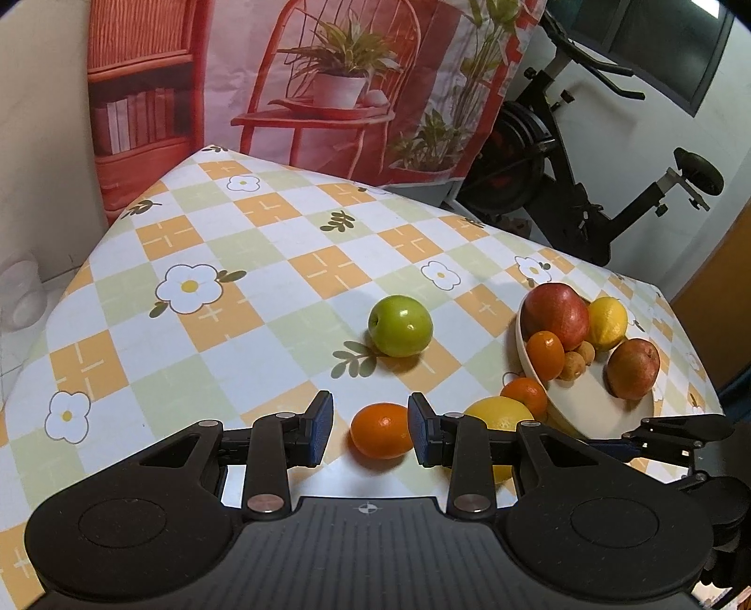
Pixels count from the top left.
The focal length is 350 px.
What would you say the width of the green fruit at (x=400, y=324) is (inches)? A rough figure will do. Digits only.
2
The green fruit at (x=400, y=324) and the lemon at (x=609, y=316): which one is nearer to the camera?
green fruit
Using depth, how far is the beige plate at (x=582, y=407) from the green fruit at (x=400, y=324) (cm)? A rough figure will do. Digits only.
20
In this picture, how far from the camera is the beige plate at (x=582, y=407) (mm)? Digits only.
277
